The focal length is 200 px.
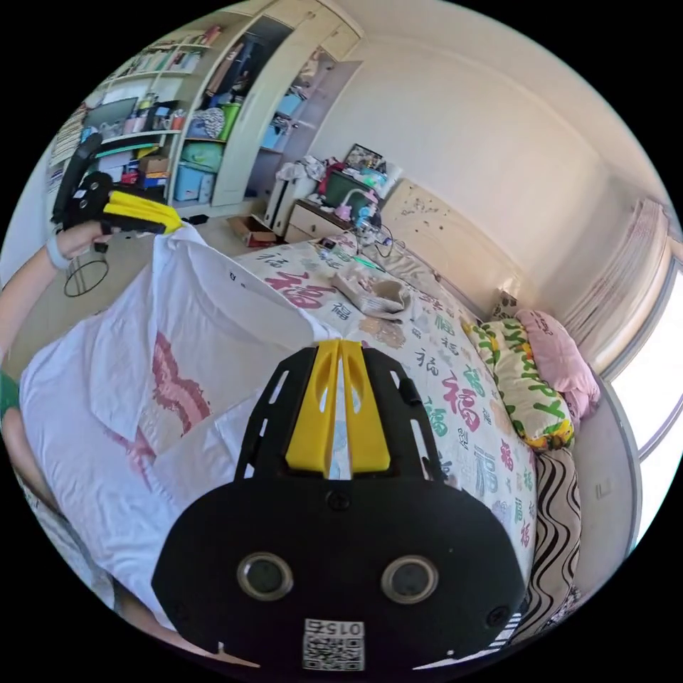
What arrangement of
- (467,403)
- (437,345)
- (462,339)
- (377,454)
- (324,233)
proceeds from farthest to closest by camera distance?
1. (324,233)
2. (462,339)
3. (437,345)
4. (467,403)
5. (377,454)

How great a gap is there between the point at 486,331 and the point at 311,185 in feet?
6.556

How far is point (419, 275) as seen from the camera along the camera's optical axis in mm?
1337

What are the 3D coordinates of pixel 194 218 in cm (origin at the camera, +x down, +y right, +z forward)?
(-134.4, -154.2, 153.0)

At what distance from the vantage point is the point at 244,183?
5.692 ft

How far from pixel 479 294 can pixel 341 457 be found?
207.6 centimetres

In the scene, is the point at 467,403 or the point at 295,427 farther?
the point at 467,403

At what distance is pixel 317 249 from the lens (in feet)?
3.242

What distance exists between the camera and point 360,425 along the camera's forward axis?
0.230ft

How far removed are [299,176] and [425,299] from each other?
5.080 ft

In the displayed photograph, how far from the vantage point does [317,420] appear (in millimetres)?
72

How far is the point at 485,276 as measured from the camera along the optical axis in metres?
1.618

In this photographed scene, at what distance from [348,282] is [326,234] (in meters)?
1.046

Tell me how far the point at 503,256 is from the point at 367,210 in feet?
4.639

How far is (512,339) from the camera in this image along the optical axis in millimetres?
1136

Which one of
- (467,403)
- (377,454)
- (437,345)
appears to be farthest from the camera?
(437,345)

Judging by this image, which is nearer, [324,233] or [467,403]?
[467,403]

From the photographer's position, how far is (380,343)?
26.52 inches

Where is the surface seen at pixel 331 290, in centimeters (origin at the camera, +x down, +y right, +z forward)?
(-21.4, -3.2, 76.7)

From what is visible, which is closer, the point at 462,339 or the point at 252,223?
the point at 462,339

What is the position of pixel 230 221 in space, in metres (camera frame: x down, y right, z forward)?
(-1.220, -1.081, 1.588)

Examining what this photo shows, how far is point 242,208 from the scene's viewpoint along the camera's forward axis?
2.007 meters

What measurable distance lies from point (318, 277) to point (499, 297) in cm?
185.4
